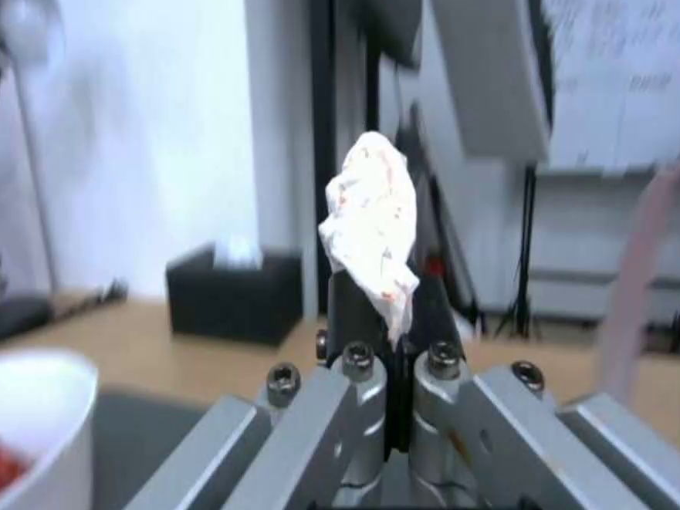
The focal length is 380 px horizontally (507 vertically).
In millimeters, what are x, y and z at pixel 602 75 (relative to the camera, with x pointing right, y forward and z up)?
(1576, 2238, 810)

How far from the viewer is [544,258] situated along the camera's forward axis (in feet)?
8.744

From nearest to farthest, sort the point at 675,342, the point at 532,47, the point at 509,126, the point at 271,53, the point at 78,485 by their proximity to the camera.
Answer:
1. the point at 78,485
2. the point at 271,53
3. the point at 532,47
4. the point at 509,126
5. the point at 675,342

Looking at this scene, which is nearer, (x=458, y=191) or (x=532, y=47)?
(x=532, y=47)

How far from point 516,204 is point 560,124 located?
47.8 cm

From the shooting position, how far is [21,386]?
382 millimetres

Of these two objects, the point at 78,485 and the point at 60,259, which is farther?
the point at 60,259

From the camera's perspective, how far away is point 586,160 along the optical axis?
2329 mm

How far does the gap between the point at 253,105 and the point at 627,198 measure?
2.702 metres

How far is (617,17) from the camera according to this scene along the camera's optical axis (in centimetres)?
214.2

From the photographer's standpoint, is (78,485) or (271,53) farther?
(271,53)

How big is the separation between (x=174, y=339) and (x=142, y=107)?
35.0 cm

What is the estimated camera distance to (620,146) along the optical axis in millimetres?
2272

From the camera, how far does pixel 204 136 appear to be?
0.713m

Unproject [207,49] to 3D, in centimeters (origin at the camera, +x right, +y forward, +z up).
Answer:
(-23.9, 68.0, 27.6)

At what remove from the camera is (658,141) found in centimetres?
221.7

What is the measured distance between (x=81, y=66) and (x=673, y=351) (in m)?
3.055

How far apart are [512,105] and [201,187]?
1.223m

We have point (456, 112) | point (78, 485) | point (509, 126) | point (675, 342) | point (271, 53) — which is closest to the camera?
point (78, 485)

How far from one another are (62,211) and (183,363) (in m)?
0.495

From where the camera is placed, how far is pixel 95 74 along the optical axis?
0.751 metres

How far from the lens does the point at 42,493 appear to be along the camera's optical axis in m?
0.260

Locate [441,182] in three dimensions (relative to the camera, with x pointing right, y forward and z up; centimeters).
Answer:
(75.1, 277.5, 40.1)
